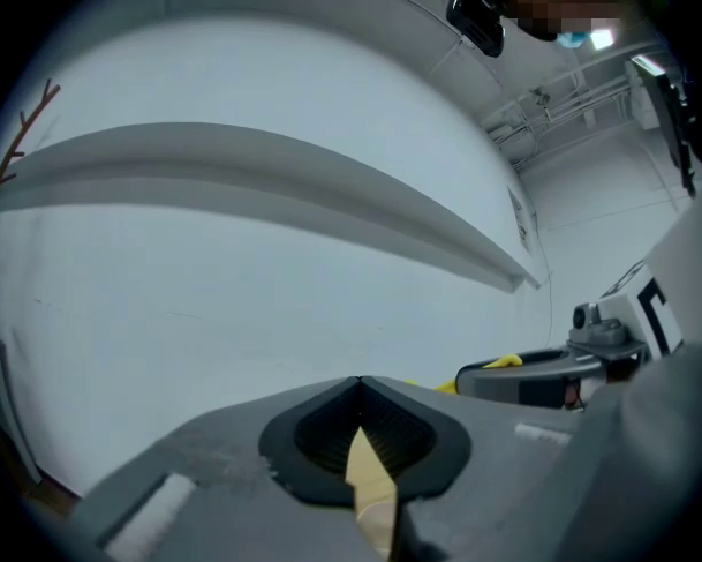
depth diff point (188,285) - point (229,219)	-0.060 metres
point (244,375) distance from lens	0.368 metres
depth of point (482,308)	0.864 metres
